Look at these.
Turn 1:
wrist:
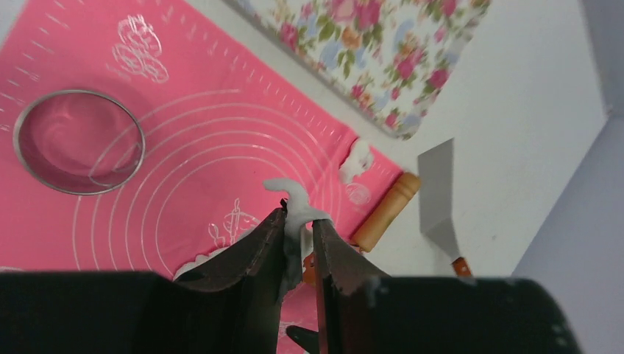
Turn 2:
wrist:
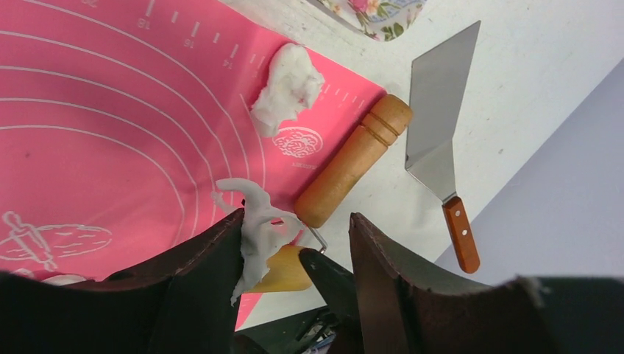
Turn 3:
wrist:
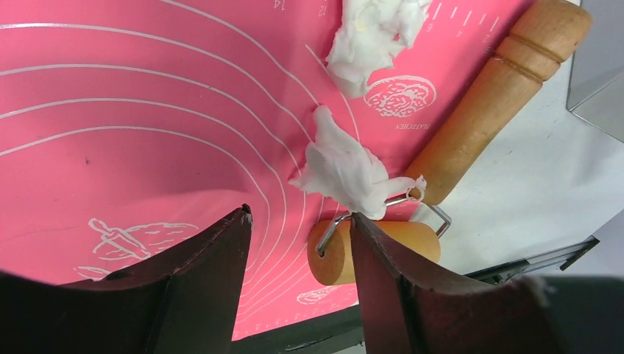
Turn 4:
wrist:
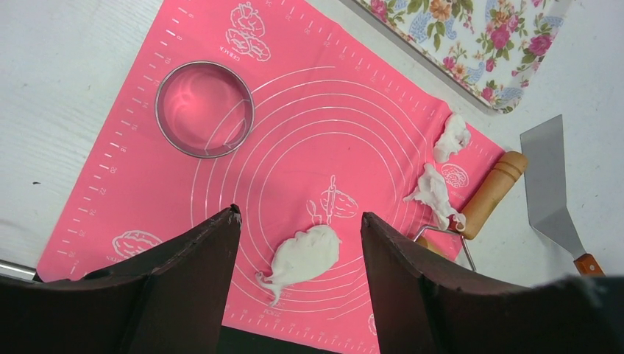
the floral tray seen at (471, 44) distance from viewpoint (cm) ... 32.9
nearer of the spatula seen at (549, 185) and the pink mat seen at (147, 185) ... pink mat
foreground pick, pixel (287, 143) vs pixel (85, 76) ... pixel (85, 76)
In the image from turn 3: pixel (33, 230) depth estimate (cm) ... 13.3
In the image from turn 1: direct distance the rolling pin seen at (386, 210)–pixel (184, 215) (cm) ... 23.6
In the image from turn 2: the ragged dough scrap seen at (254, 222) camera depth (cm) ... 14.3
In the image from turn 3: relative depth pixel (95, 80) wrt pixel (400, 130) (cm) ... -7.5
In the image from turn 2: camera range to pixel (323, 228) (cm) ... 32.0
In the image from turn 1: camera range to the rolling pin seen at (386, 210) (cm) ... 39.8
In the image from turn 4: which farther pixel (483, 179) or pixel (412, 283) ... pixel (483, 179)
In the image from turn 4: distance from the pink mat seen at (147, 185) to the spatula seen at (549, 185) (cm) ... 48.5
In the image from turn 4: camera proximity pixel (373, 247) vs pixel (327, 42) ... pixel (373, 247)
